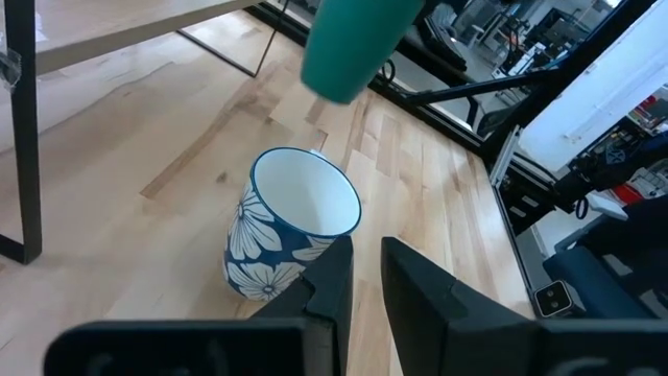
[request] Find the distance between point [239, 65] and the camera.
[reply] Around 520 millimetres
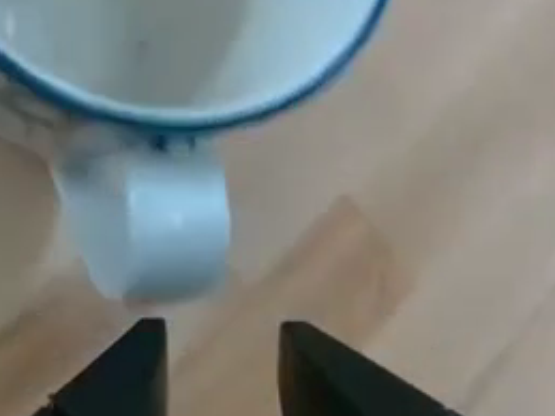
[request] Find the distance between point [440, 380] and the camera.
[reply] Around 258 millimetres
